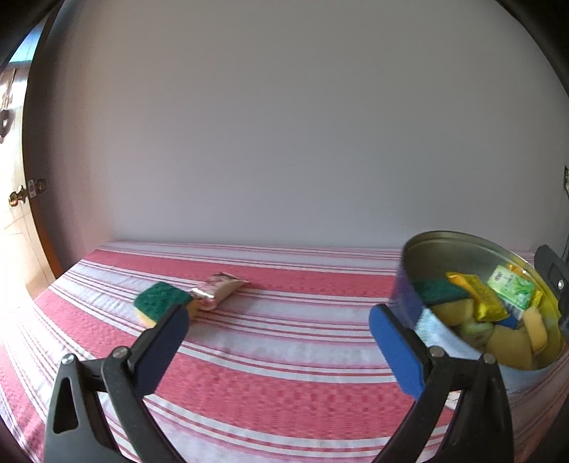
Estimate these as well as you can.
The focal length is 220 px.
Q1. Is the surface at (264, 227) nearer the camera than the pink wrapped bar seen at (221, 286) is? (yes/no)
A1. No

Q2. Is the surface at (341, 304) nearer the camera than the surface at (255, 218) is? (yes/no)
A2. Yes

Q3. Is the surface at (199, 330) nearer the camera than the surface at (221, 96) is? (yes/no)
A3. Yes

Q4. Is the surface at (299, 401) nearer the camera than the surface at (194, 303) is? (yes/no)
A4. Yes

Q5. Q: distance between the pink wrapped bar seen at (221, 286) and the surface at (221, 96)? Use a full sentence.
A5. The segment joining the pink wrapped bar seen at (221, 286) and the surface at (221, 96) has a length of 11.4 inches.

